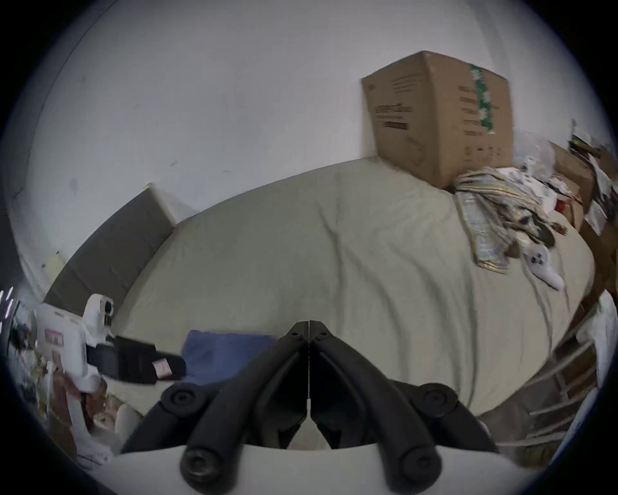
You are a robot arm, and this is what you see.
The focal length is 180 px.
Which lies at the greater depth: pixel x=152, y=260 or pixel x=192, y=282? Answer: pixel x=152, y=260
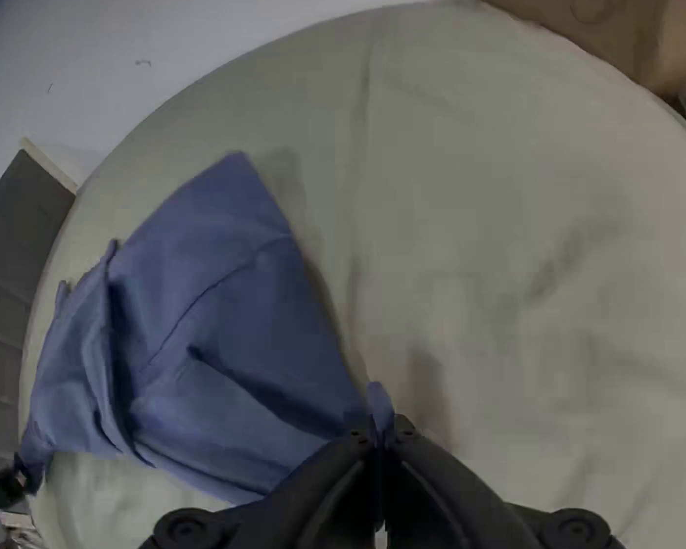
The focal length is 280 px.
Which lies at the greater depth: pixel x=167, y=269 or pixel x=459, y=189? Answer: pixel x=167, y=269
